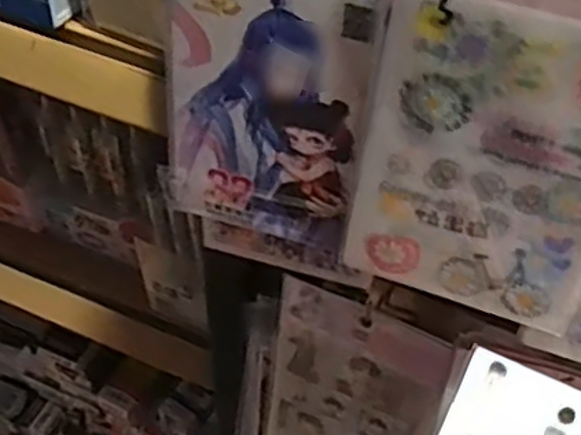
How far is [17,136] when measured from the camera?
1.931ft

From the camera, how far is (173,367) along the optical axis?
88.2 centimetres

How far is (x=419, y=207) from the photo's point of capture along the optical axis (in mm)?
315

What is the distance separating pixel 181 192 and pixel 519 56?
7.01 inches

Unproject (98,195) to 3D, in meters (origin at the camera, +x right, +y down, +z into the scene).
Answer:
(-0.142, -0.016, 0.578)

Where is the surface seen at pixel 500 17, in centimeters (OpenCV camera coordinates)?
(6.9, -6.6, 25.0)

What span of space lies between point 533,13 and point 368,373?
0.836 ft

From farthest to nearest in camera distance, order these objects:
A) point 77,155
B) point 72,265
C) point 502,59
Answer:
1. point 72,265
2. point 77,155
3. point 502,59

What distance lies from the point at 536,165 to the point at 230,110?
12.8 cm

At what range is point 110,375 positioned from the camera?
0.90m

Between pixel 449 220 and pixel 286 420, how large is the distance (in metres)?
0.25

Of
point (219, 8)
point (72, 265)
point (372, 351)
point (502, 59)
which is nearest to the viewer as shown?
point (502, 59)

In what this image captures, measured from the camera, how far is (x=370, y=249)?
339 mm

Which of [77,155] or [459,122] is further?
[77,155]

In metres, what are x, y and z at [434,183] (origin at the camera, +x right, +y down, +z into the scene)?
(0.058, -0.014, 0.305)

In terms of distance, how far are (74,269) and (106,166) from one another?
133mm

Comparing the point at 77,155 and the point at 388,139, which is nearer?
the point at 388,139

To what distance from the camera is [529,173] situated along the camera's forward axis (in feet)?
0.94

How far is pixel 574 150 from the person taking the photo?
273 mm

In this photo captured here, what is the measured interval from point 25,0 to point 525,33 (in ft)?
0.87

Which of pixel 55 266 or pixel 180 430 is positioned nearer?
pixel 55 266

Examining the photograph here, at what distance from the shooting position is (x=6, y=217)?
620mm

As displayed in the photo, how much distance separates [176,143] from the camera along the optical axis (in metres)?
0.35
